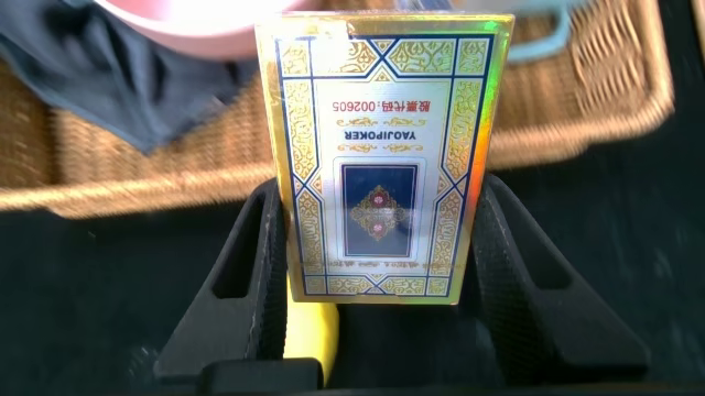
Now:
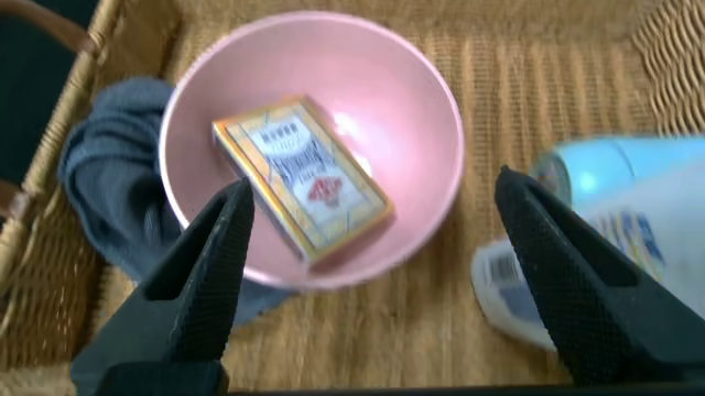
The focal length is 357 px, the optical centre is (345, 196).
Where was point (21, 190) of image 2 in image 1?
out of view
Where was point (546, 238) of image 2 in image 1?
on the gripper
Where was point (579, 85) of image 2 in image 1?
out of view
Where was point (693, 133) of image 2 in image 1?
out of view
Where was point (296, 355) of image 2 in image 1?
[244, 152]
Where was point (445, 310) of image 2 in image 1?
hidden
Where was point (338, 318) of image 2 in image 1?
hidden
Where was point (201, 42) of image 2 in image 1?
out of view
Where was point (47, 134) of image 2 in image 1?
out of view
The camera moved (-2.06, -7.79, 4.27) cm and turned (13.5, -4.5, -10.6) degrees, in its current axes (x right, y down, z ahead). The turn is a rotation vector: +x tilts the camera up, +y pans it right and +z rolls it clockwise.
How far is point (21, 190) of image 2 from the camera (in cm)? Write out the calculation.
Match in image 1: out of view, so can't triangulate
Depth ~ 19.2 cm
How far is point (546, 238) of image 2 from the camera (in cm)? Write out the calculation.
Match in image 1: it moves with the camera, so can't triangulate
Depth ~ 9.1 cm
